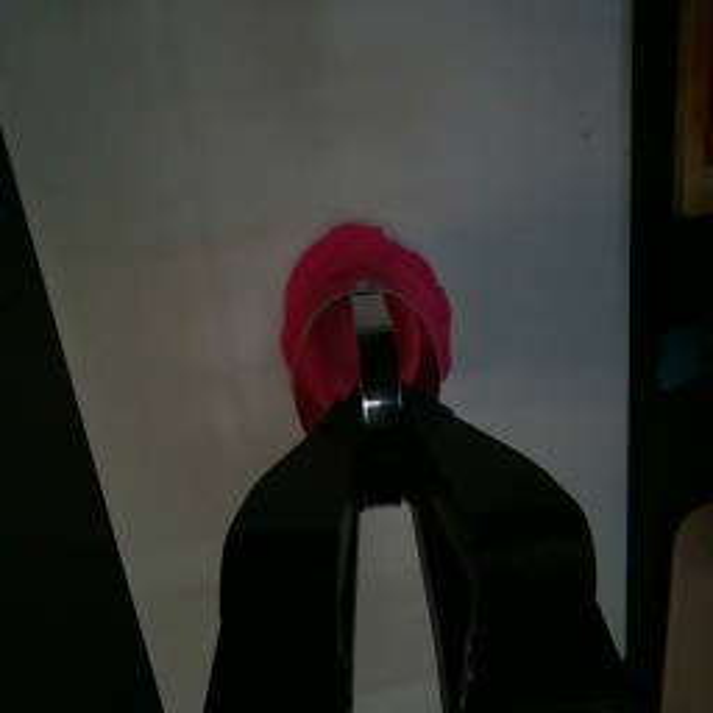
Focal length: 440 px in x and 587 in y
The picture puts pixel (154, 639) at a depth of 0.24 m.
The estimated depth of pixel (360, 196) from the camera is 0.20 m.
A straight line from pixel (20, 274) to pixel (605, 575) would be 0.33 m long.
Of pixel (157, 82) and pixel (605, 575), the camera is closer to pixel (157, 82).
